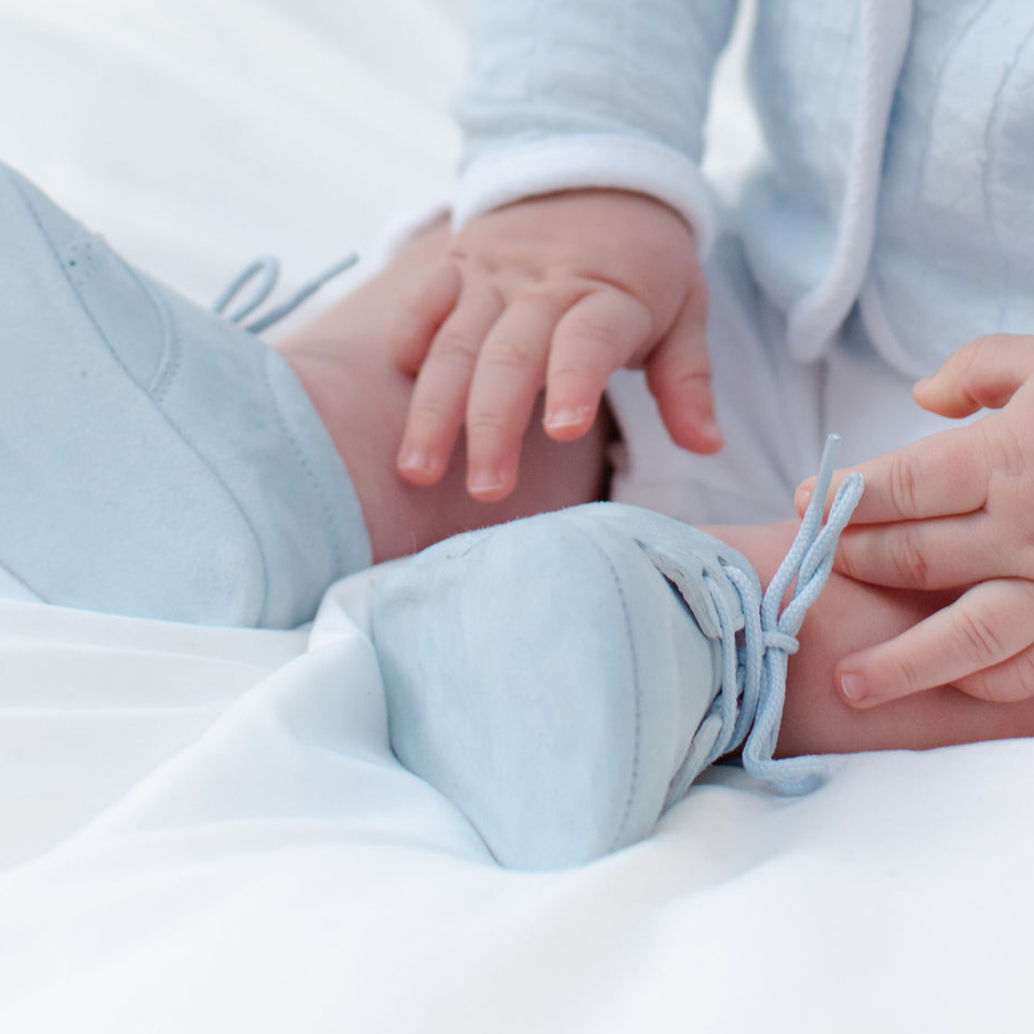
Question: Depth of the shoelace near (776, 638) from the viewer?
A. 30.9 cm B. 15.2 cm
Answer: A

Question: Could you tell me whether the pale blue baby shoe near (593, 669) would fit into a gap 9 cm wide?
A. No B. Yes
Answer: B

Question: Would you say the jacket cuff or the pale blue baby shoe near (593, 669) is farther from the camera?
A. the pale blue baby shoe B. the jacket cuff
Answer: B

